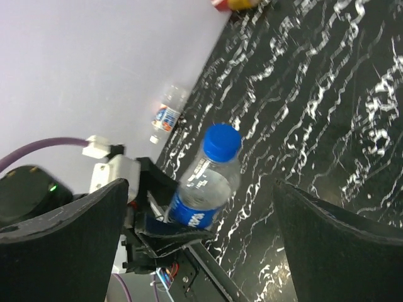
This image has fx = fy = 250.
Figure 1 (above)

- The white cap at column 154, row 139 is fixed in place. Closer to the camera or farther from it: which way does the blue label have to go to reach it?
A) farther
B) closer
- A
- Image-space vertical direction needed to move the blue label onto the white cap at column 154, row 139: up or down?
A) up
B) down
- A
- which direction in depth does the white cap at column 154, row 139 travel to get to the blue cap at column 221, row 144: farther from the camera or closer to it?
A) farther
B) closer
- B
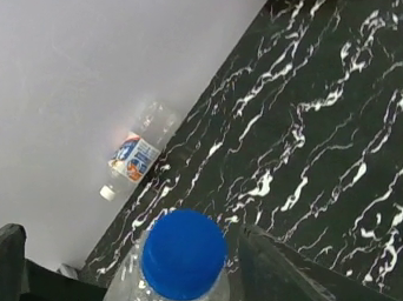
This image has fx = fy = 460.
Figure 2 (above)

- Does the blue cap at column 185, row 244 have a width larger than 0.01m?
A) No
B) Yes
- B
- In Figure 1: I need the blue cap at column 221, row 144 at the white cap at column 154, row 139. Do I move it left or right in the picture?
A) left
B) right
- A
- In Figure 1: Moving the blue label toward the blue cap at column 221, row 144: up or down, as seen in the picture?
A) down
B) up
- B
